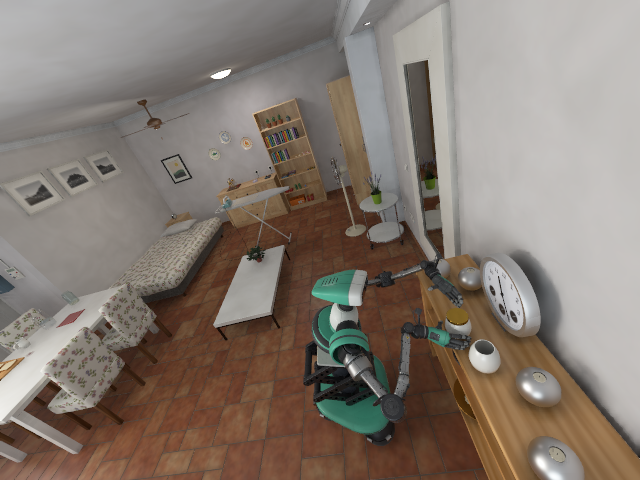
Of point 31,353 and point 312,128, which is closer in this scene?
point 31,353

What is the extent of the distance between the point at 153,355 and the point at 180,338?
1.069 feet

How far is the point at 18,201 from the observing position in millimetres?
3238

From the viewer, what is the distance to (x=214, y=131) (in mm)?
5047

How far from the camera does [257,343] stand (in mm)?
2767

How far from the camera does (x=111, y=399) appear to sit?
2.737 metres

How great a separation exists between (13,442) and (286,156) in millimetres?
4980

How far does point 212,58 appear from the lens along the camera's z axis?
2808 mm

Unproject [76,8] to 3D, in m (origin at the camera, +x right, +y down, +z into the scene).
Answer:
(-1.001, -0.952, 1.082)

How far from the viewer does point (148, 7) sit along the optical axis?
50.49 inches

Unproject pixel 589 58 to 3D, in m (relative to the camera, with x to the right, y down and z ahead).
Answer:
(0.648, -0.436, 0.633)

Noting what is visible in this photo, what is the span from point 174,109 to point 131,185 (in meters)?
1.649

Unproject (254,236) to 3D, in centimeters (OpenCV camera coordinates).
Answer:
(-125.8, -6.7, 505.5)

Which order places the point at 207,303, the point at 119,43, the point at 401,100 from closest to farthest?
the point at 119,43 → the point at 401,100 → the point at 207,303

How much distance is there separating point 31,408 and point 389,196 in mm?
4836

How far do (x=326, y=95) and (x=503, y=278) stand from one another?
15.060ft

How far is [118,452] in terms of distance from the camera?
222.5 cm

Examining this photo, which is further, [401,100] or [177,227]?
[177,227]

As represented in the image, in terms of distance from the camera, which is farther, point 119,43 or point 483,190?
point 119,43

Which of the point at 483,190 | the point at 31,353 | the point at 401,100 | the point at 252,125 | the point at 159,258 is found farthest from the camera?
the point at 252,125

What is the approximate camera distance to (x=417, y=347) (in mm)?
2194

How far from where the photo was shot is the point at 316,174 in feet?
17.824

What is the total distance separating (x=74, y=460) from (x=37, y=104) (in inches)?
120.02
